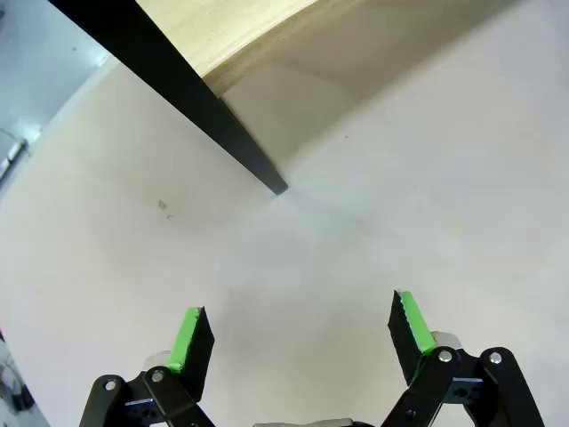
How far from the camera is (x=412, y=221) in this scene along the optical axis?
229 mm

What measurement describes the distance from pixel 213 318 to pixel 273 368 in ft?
0.201

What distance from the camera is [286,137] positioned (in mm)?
247

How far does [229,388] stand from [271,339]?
0.057 meters

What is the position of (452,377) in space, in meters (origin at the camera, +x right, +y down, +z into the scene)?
(0.050, 0.048, 0.079)

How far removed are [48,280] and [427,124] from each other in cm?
38.5

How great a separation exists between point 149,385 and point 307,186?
0.184m

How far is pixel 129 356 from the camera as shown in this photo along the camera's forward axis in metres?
0.247

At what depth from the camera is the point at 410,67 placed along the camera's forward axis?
0.786 ft

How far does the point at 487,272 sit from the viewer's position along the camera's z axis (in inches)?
8.52

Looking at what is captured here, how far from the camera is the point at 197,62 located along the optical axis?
263mm

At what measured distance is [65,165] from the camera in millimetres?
273

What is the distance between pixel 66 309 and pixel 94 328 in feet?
0.136

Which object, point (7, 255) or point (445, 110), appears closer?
point (445, 110)

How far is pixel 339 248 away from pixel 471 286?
0.110m

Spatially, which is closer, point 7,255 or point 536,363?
point 536,363

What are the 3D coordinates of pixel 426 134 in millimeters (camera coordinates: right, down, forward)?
(112, -66, 233)

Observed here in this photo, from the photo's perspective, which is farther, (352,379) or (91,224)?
(91,224)

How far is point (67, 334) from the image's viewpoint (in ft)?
0.845

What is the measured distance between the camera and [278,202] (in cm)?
24.3

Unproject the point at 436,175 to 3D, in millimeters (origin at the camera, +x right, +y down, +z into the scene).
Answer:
(117, -33, 229)
